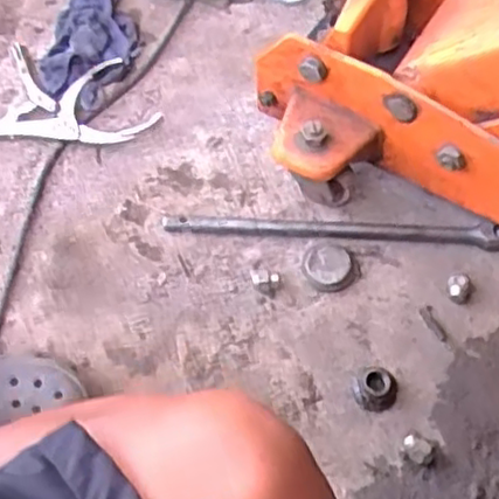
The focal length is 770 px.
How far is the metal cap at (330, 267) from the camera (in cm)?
77.6
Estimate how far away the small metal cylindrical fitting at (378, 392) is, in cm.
71.0
